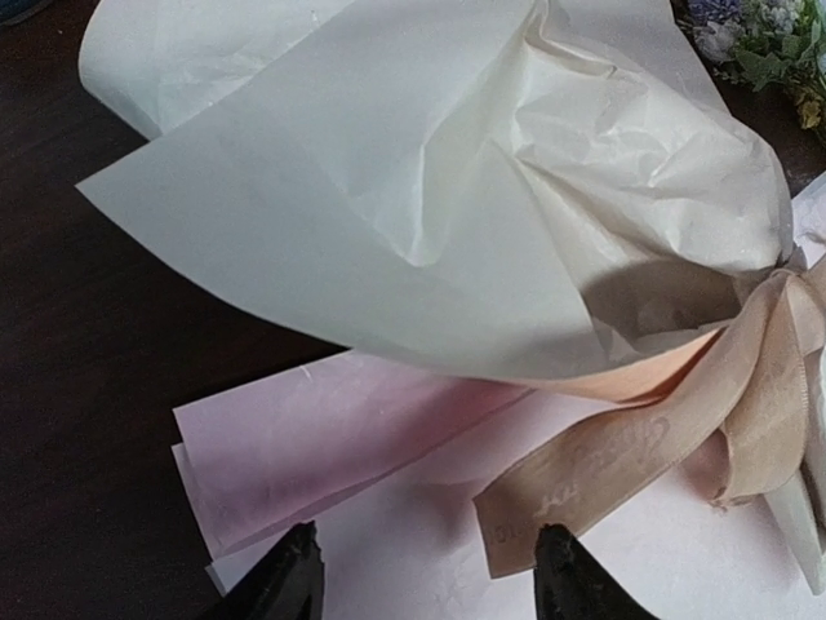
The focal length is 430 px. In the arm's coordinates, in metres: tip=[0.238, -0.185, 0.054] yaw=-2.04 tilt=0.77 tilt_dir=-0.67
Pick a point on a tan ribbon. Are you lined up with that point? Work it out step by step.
Tan ribbon: pixel (744, 390)
Going straight down, the gripper lands at: (405, 525)
Error right in the picture ≈ 0.086 m
Error up in the picture ≈ 0.034 m
Picture right, in the arm's axes = (cos(yaw), sin(yaw)) = (cos(-2.04), sin(-2.04)) = (-0.452, -0.892)
Picture up, in the arm's axes = (-sin(yaw), cos(yaw)) = (0.892, -0.452)
Move = error right × picture right + error up × picture up = 0.086 × (-0.452, -0.892) + 0.034 × (0.892, -0.452) = (-0.009, -0.092) m
Target = tip + move = (0.238, -0.185) + (-0.009, -0.092) = (0.229, -0.277) m
Length of the move = √((-0.009)² + (-0.092)²) = 0.092 m
Lined up (within 0.02 m)? 0.092 ≥ 0.02, so no
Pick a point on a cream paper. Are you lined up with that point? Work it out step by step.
Cream paper: pixel (454, 187)
Going straight down, the gripper lands at: (405, 525)
Error right in the picture ≈ 0.007 m
Error up in the picture ≈ 0.098 m
Picture right, in the arm's axes = (cos(yaw), sin(yaw)) = (cos(-2.04), sin(-2.04)) = (-0.452, -0.892)
Picture up, in the arm's axes = (-sin(yaw), cos(yaw)) = (0.892, -0.452)
Move = error right × picture right + error up × picture up = 0.007 × (-0.452, -0.892) + 0.098 × (0.892, -0.452) = (0.084, -0.051) m
Target = tip + move = (0.238, -0.185) + (0.084, -0.051) = (0.322, -0.236) m
Length of the move = √(0.084² + (-0.051)²) = 0.098 m
Lined up (within 0.02 m)? 0.098 ≥ 0.02, so no
